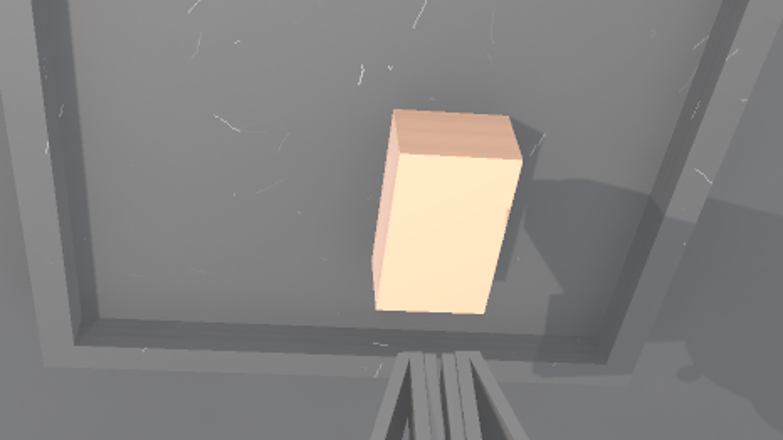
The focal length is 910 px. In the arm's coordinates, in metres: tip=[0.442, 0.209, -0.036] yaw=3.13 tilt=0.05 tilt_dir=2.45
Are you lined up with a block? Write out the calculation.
Block: at (442, 210)
Spot straight below the gripper: (405, 170)
Error right in the image ≈ 0.007 m
Error up in the image ≈ -0.010 m
Image right, in the arm's axes = (cos(yaw), sin(yaw)) = (cos(3.13), sin(3.13)) = (-1.000, 0.012)
Image up, in the arm's axes = (-sin(yaw), cos(yaw)) = (-0.012, -1.000)
Move = error right · image right + error up · image up = 0.007 · (-1.000, 0.012) + (-0.010) · (-0.012, -1.000) = (-0.007, 0.010) m
Target = tip + move = (0.442, 0.209) + (-0.007, 0.010) = (0.435, 0.219) m
Length of the move = √((-0.007)² + 0.010²) = 0.012 m
Lined up (within 0.02 m)? 0.012 < 0.02, so yes
